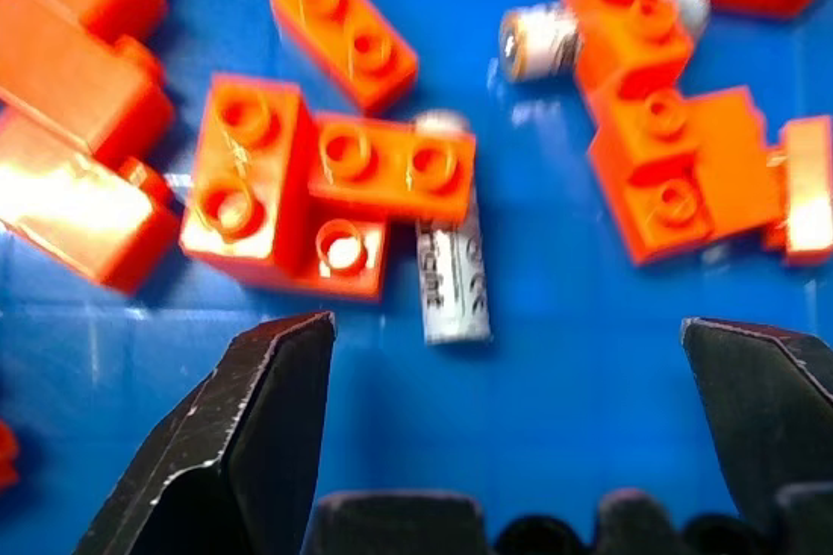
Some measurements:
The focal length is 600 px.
Input: Do you know how wide the orange block is? Measure in cm.
Output: 1.7 centimetres
Input: Where along the depth axis is the orange block, counting from the camera? Measure in cm.
Output: 10.9 centimetres
Input: I need the length of the orange block. Measure in cm.
Output: 2.7 centimetres
Input: How far is the orange block to the battery? Measure in cm.
Output: 2.4 centimetres
